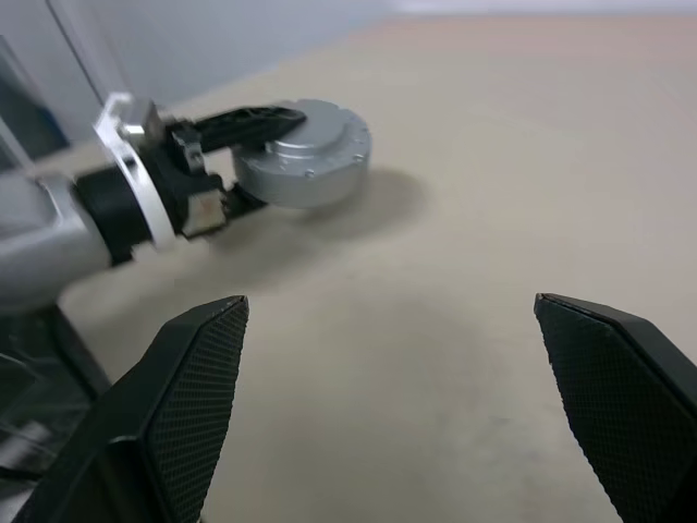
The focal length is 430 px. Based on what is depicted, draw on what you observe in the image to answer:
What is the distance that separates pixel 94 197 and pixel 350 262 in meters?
0.145

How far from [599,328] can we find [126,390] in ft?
0.260

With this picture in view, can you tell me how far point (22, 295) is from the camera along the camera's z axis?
0.208m

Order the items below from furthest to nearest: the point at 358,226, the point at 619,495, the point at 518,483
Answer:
1. the point at 358,226
2. the point at 518,483
3. the point at 619,495

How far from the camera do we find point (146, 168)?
221mm

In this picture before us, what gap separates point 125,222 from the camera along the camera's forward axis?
223 millimetres

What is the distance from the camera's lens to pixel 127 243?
0.754ft

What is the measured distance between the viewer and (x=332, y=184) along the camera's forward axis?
25.7cm

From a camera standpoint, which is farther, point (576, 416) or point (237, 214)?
point (237, 214)

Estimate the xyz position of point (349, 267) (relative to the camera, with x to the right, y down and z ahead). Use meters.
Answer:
(0.003, 0.003, 0.270)

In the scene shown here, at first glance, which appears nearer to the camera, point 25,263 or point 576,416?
point 576,416

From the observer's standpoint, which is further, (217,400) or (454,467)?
(454,467)

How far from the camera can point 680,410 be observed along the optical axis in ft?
0.198

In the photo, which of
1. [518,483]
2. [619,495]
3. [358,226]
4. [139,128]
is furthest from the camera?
[358,226]

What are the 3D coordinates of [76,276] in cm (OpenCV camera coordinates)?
(-13.7, 0.7, 22.0)

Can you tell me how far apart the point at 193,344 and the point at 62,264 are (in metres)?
0.180

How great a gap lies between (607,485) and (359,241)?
22.2 centimetres

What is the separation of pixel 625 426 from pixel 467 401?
0.396ft

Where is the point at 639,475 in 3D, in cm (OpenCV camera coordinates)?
(4.6, 3.3, 6.8)

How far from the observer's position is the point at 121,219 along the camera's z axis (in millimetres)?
221

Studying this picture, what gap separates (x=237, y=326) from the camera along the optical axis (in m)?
0.098

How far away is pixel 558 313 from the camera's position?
0.093m
